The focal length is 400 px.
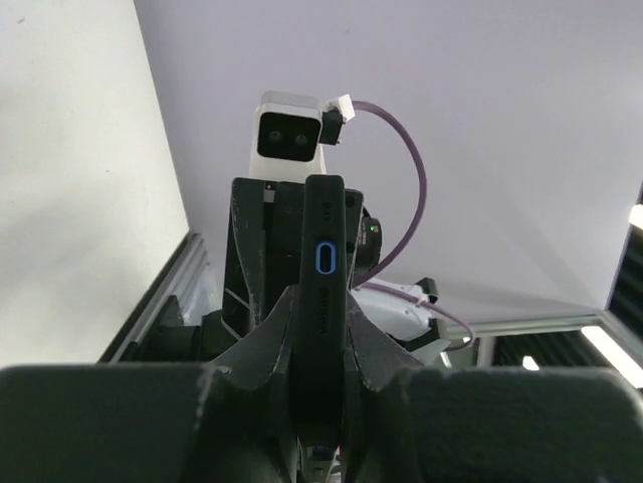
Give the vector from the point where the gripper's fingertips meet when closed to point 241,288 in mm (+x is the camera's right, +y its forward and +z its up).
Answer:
(-54, 116, -10)

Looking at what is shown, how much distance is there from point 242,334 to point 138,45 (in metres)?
0.558

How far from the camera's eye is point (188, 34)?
0.650 meters

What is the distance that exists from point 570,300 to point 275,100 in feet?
3.087

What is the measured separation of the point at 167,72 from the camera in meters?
0.678

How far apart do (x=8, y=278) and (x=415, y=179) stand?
65.6 centimetres

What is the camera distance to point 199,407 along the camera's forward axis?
32 mm

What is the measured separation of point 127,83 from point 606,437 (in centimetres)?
66.3

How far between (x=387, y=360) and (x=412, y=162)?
0.728m

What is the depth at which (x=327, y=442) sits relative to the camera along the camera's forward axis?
9.7cm

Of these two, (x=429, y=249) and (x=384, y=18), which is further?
(x=429, y=249)

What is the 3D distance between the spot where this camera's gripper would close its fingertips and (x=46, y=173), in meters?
0.372

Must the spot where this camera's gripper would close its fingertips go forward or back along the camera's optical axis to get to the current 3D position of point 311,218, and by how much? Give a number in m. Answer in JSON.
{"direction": "back", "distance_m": 0.039}

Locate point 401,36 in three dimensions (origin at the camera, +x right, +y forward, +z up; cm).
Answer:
(13.0, 65.9, 35.4)

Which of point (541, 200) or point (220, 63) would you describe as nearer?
point (220, 63)

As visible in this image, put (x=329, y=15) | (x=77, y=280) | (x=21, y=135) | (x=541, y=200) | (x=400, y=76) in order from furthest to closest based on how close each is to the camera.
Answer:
(x=541, y=200), (x=400, y=76), (x=329, y=15), (x=77, y=280), (x=21, y=135)

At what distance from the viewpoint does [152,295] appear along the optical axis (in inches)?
23.71

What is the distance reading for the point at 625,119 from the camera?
729 millimetres

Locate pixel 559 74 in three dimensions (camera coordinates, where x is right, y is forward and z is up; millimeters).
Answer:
(415, 688, 304)

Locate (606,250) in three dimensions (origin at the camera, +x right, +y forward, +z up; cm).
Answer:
(62.8, 86.7, -0.5)

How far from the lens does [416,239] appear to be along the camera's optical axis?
849 mm

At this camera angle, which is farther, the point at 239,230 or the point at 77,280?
the point at 77,280

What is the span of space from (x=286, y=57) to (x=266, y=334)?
67.5 centimetres

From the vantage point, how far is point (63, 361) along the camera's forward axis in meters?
0.391

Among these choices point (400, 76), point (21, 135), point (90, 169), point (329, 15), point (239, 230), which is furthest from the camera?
point (400, 76)

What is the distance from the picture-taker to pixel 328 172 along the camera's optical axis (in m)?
0.773

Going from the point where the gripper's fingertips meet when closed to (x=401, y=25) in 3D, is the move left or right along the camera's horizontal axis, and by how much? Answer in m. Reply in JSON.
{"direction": "right", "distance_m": 0.131}
